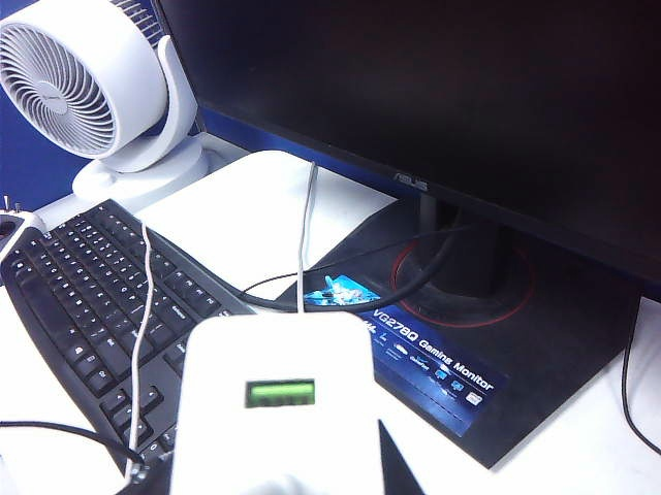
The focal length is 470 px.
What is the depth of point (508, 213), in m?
0.28
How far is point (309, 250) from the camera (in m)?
0.52
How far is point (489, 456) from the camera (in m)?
0.30
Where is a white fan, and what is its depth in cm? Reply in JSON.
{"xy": [93, 93], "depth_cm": 59.1}
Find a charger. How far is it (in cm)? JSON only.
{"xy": [274, 397], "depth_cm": 8.2}
